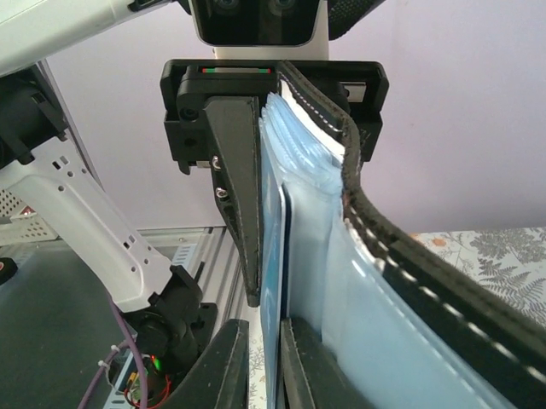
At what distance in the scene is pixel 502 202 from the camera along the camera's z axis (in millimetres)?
659

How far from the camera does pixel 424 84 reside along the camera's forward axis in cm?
56.4

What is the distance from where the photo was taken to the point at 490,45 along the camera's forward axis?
0.526 meters

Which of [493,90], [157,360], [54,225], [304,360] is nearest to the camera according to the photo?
[304,360]

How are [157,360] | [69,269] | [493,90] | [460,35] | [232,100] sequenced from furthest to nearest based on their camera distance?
[69,269] > [493,90] > [460,35] > [157,360] > [232,100]

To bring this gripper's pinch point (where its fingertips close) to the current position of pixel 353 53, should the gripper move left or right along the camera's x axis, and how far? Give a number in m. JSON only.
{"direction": "right", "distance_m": 0.120}

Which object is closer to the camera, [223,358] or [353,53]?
[223,358]

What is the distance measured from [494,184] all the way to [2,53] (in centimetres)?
70.1

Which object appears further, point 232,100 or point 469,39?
point 469,39

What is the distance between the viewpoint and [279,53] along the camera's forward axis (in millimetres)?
161

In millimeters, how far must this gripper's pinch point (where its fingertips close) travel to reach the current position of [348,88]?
119

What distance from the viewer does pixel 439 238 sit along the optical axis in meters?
0.646

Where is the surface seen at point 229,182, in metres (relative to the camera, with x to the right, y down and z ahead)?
(-0.016, -0.008, 0.137)

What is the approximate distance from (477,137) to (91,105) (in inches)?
25.95

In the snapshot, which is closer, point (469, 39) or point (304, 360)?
point (304, 360)

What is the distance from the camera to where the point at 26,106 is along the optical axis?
318 mm

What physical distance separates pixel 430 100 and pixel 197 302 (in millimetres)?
460

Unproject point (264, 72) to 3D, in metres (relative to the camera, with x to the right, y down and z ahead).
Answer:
(-0.004, -0.057, 0.157)

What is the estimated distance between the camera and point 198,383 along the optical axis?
6.0cm

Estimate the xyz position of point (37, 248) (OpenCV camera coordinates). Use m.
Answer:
(-0.519, 0.097, 0.787)

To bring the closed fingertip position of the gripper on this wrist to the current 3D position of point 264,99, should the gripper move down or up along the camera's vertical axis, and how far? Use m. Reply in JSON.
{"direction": "up", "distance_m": 0.077}

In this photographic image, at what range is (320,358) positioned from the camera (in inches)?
2.70

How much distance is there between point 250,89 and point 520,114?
1.926 feet

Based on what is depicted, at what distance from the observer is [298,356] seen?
71 mm

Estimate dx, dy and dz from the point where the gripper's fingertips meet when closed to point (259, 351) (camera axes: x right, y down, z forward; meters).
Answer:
(-0.018, 0.169, 0.409)

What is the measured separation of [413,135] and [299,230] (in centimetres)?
58.6

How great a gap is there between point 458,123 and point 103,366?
649mm
